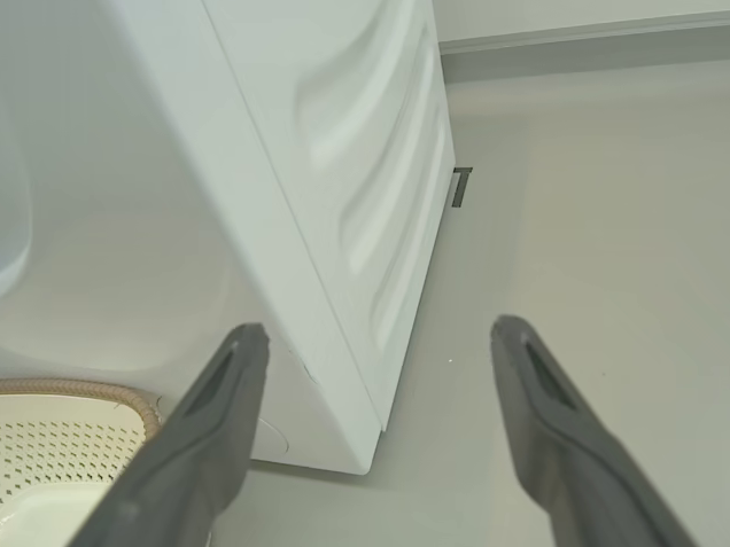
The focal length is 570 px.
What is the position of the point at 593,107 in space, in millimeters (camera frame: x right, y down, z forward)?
(334, -241, 805)

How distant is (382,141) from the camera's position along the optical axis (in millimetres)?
460

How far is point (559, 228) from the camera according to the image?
65.2 cm

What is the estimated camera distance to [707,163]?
2.199 feet

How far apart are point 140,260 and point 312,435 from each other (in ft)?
0.64

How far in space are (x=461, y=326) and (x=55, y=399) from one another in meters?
0.38

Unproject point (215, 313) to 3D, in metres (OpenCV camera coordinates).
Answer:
(-0.086, 0.023, 0.331)

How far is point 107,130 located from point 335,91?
17.1 cm

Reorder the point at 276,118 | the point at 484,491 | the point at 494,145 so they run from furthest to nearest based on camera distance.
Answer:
the point at 494,145
the point at 484,491
the point at 276,118

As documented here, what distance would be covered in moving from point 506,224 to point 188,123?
0.50 metres

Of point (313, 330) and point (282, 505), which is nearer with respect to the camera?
point (313, 330)

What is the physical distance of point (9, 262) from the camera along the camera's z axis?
37.5cm

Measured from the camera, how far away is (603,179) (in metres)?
0.69

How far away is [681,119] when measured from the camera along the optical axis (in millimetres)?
742

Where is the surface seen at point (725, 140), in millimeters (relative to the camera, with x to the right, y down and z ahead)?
(457, -168, 692)

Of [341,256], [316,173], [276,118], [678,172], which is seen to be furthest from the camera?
[678,172]

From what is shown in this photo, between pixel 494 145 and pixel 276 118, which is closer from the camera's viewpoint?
pixel 276 118

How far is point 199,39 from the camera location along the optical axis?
240 mm

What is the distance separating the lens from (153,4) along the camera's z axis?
215mm

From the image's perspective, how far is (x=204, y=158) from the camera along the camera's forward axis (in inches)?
9.84

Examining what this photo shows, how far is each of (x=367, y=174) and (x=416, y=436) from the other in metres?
0.24

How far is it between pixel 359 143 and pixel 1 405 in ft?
1.26

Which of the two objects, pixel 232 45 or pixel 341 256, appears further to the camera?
pixel 341 256
